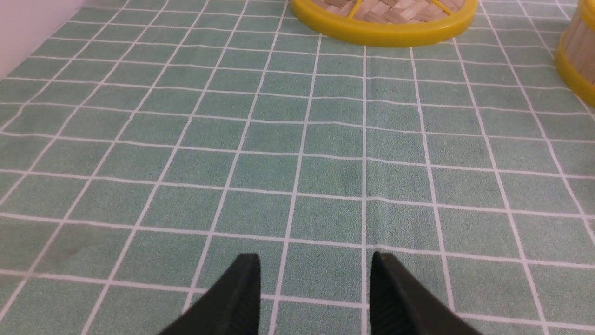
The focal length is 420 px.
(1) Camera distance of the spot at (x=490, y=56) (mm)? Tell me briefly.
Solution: The camera depth at the spot at (x=490, y=56) is 439 mm.
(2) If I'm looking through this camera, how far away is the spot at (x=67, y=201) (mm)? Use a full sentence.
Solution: Along the camera's viewing axis, the spot at (x=67, y=201) is 277 mm out.
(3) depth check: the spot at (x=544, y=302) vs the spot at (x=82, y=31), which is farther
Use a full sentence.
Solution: Seen from the camera, of the spot at (x=544, y=302) and the spot at (x=82, y=31) the further one is the spot at (x=82, y=31).
